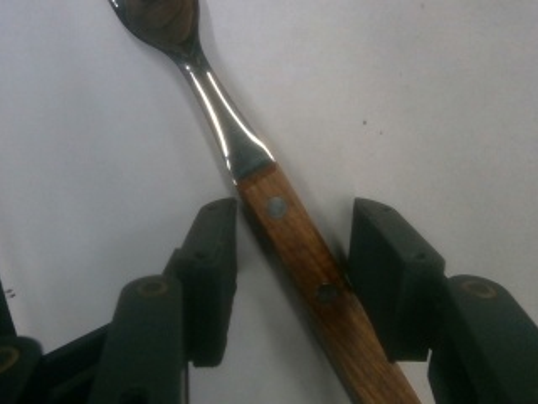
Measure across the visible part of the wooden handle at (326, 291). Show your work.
True size ~ 1.2 cm
Opposite edges: (306, 304), (345, 281)
Apparent size = sqrt((345 - 306)**2 + (304 - 281)**2) = 45 px
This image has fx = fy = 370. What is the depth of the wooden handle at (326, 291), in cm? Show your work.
Distance from the camera = focal length * true size / apparent size = 370 * 1.2 / 45 = 9.9 cm
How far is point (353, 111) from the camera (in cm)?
10.8
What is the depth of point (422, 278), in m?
0.067
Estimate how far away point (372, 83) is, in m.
0.108
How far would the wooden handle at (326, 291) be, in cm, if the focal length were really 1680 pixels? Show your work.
Distance from the camera = focal length * true size / apparent size = 1680 * 1.2 / 45 = 44.8 cm
